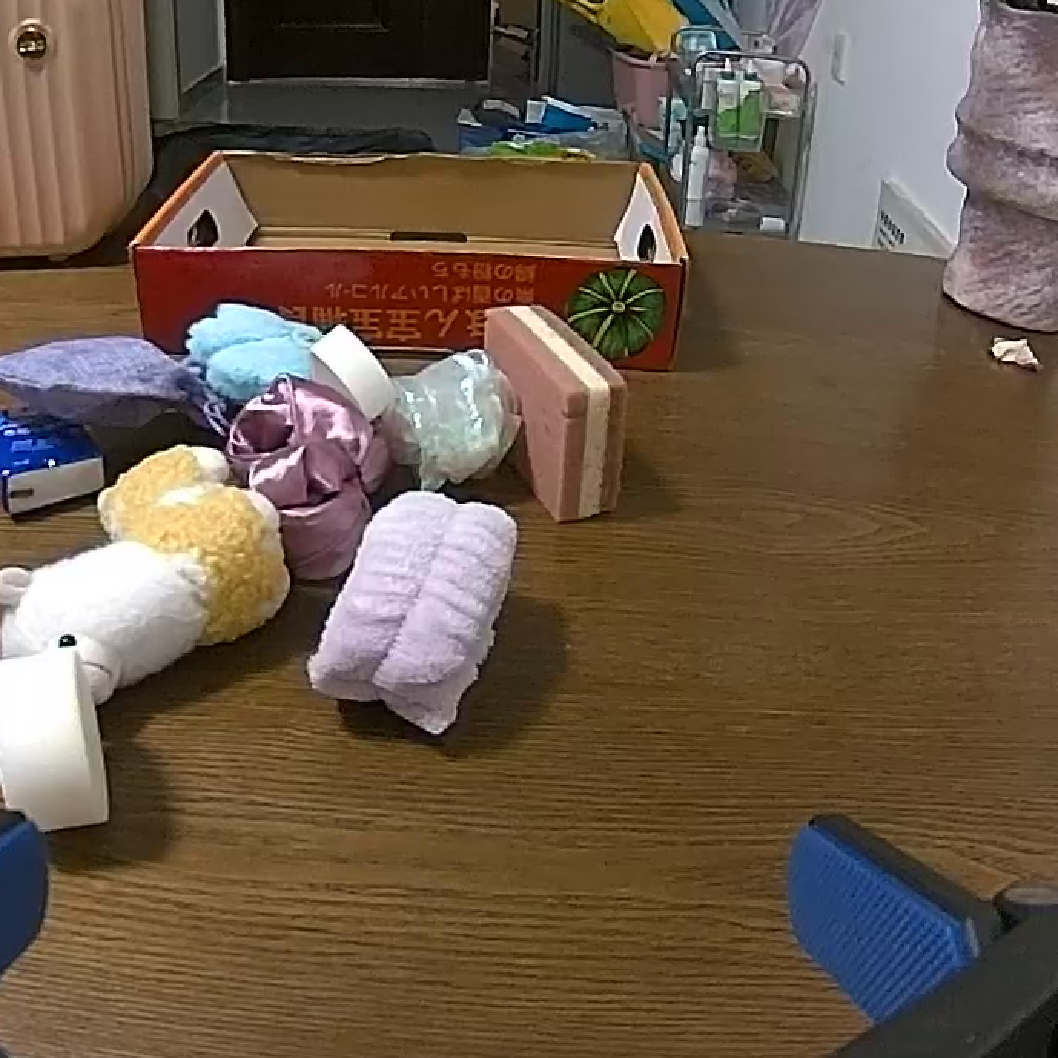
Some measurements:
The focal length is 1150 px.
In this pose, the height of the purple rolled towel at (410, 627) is 0.062 m.
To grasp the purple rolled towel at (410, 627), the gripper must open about 0.055 m.
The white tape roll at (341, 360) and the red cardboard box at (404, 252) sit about 0.151 m from each other.
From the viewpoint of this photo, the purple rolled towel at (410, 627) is 0.401 m away.
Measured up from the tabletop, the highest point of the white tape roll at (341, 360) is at 0.077 m.
